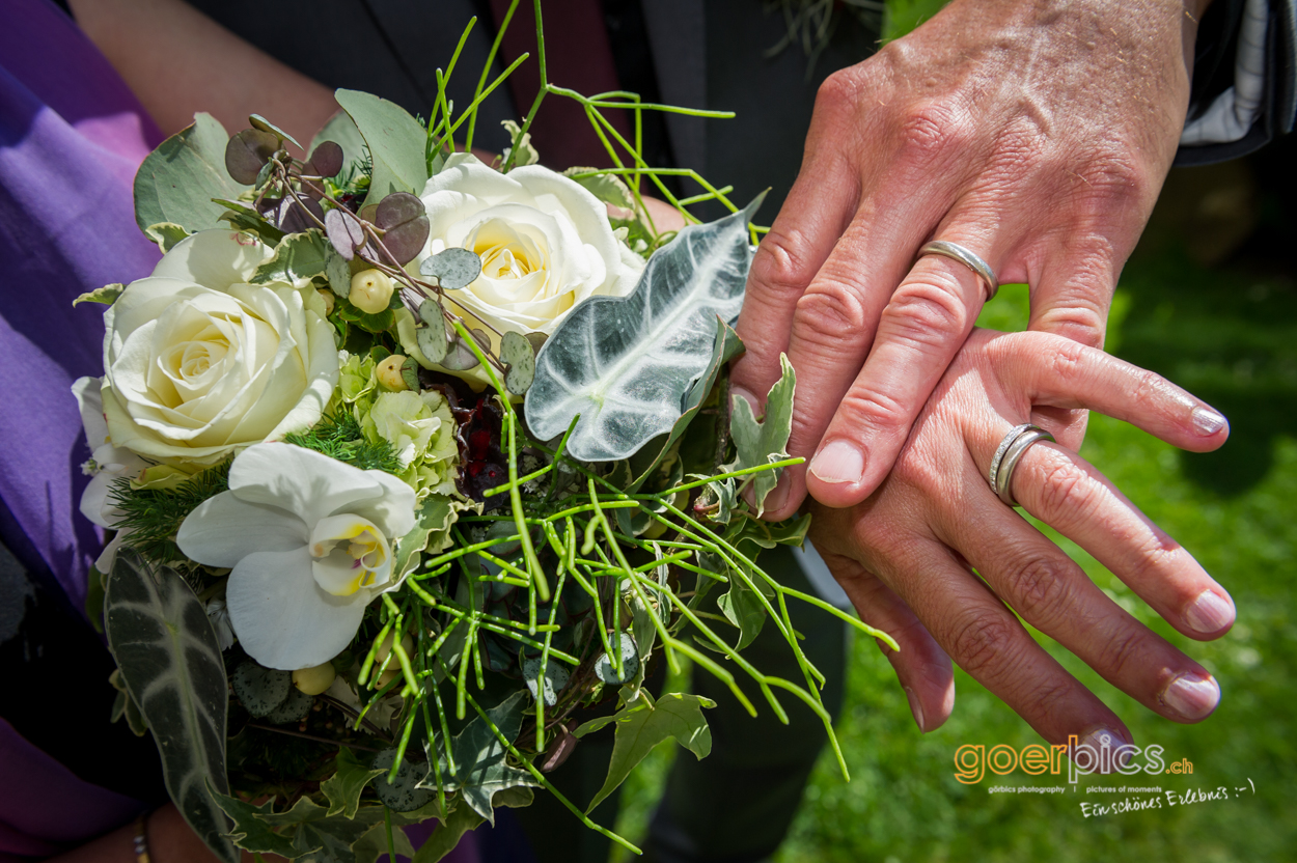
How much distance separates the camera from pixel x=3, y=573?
0.281 meters
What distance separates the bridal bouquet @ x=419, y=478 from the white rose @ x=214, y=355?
0.061 meters
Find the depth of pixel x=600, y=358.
0.253 meters
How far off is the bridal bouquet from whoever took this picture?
0.231 meters
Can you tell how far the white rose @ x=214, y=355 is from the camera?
0.224 meters
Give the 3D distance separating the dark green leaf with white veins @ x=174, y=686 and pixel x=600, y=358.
0.149 meters
